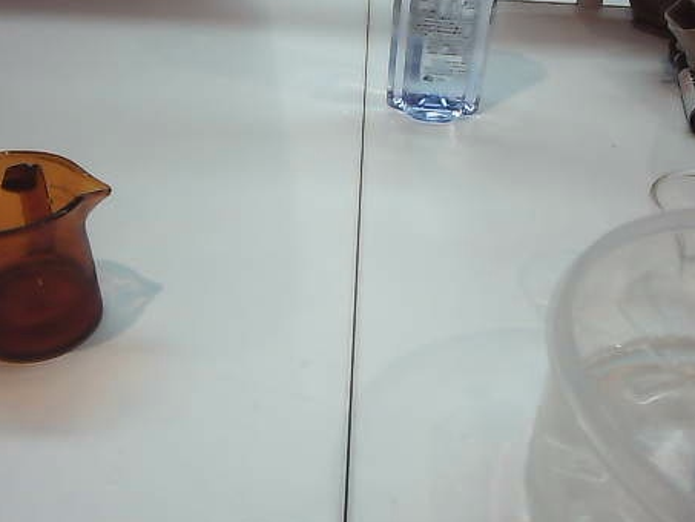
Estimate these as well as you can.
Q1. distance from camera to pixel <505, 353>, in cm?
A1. 28.2

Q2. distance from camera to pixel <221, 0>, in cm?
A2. 60.4

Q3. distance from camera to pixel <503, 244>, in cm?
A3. 34.1

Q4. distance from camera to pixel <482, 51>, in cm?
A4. 42.4

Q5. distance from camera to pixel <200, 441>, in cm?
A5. 24.3

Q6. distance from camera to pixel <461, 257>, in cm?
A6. 33.3

